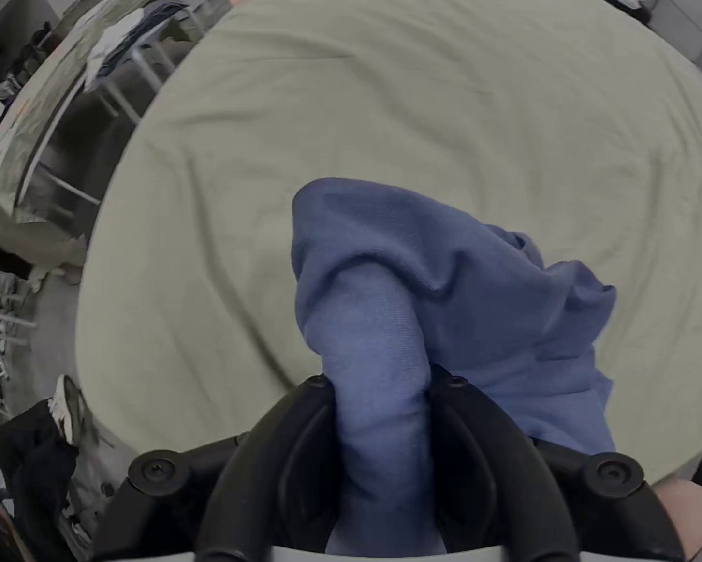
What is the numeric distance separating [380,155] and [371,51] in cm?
15.1

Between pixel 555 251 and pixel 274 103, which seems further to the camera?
pixel 274 103

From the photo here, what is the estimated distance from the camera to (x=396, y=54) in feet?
0.728

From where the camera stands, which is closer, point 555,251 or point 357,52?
point 555,251

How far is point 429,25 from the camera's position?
231 millimetres

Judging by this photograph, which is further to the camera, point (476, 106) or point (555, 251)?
point (476, 106)

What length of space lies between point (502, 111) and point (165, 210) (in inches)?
12.93

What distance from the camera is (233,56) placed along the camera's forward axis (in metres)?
0.256

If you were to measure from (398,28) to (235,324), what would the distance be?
36.4 centimetres

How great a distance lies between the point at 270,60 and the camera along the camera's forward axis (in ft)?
0.795

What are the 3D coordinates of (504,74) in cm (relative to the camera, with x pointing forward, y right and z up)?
(20.4, 16.0, 22.0)

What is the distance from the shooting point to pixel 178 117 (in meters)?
0.242

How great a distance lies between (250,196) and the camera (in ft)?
0.672

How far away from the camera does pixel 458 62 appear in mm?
212

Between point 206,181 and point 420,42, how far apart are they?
0.900ft

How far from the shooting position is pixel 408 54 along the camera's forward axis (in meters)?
0.221

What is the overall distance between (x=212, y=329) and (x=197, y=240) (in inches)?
2.88

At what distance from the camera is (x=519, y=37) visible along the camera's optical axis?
0.708ft

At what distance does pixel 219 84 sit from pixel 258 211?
19.7 cm

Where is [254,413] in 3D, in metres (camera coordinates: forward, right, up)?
(0.174, -0.069, -0.093)

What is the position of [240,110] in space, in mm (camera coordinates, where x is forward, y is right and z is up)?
(228, -118, 167)
